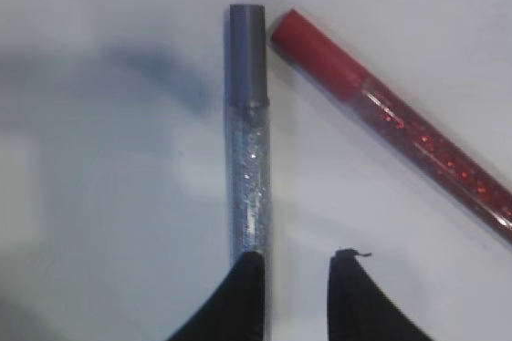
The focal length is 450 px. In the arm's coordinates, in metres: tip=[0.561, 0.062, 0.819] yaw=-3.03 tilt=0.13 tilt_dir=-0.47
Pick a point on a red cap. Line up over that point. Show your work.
Red cap: at (318, 56)
Where the gripper would land: (309, 206)
Offset right in the image: about 0.002 m
Offset up in the image: about 0.057 m
Image right, in the arm's axes = (cos(yaw), sin(yaw)) = (cos(-3.03), sin(-3.03)) = (-0.994, -0.111)
Image up, in the arm's axes = (-sin(yaw), cos(yaw)) = (0.111, -0.994)
Move = offset right * image right + offset up * image up = 0.002 * (-0.994, -0.111) + 0.057 * (0.111, -0.994) = (0.004, -0.057) m
Goal = tip + move = (0.561, 0.062) + (0.004, -0.057) = (0.565, 0.005) m
Length of the move = sqrt(0.004^2 + (-0.057)^2) = 0.057 m
Lined up to begin with (within 0.02 m)? 0.057 >= 0.02, so no
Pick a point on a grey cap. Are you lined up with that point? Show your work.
Grey cap: at (248, 61)
Where the gripper would land: (309, 206)
Offset right in the image: about -0.021 m
Offset up in the image: about 0.055 m
Image right, in the arm's axes = (cos(yaw), sin(yaw)) = (cos(-3.03), sin(-3.03)) = (-0.994, -0.111)
Image up, in the arm's axes = (-sin(yaw), cos(yaw)) = (0.111, -0.994)
Move = offset right * image right + offset up * image up = -0.021 * (-0.994, -0.111) + 0.055 * (0.111, -0.994) = (0.027, -0.052) m
Goal = tip + move = (0.561, 0.062) + (0.027, -0.052) = (0.588, 0.010) m
Length of the move = sqrt(0.027^2 + (-0.052)^2) = 0.059 m
Lined up (within 0.02 m)? 0.059 >= 0.02, so no
